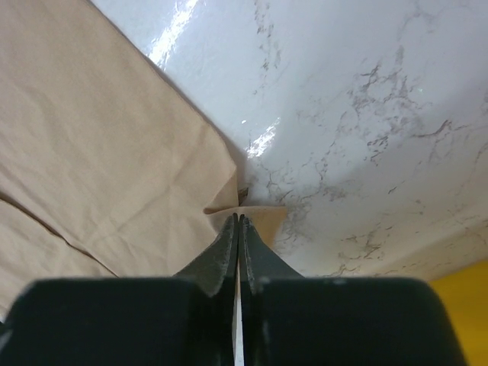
The sideways correction needed to align the end effector with the tan cloth at (117, 177) is 7.5cm left.
The range from the camera to the tan cloth at (117, 177) is 18.4cm.
